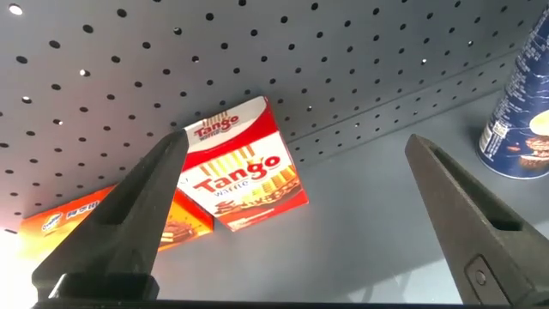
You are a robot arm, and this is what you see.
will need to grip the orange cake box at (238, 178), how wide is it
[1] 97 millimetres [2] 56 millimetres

1

